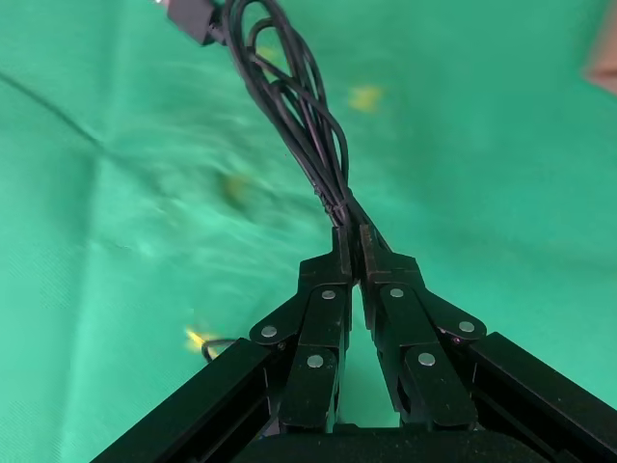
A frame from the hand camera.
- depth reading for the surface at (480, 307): 272 millimetres.
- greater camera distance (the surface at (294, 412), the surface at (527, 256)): The surface at (527, 256).
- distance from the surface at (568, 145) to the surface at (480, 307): 116 millimetres.
